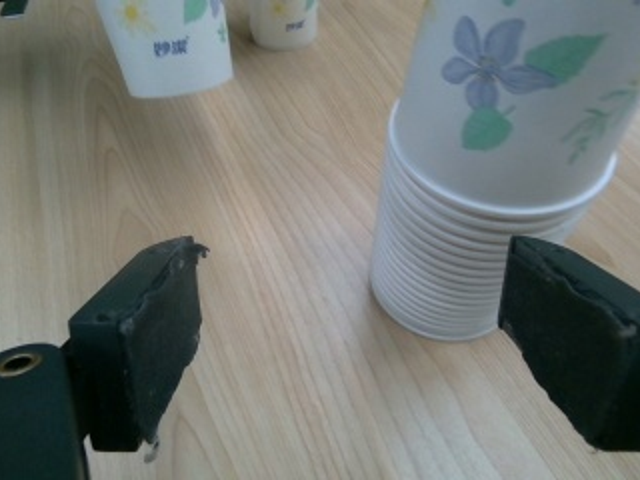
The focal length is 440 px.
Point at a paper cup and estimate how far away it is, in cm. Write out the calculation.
Position in the image: (167, 35)
Opposite edges: (115, 49), (229, 49)
Apparent size = 229 - 115 = 114 px
Real size: about 5.3 cm
Distance = focal length * real size / apparent size = 440 * 5.3 / 114 = 20.5 cm
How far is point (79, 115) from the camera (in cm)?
31.0
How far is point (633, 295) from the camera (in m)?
0.071
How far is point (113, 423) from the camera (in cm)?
6.9
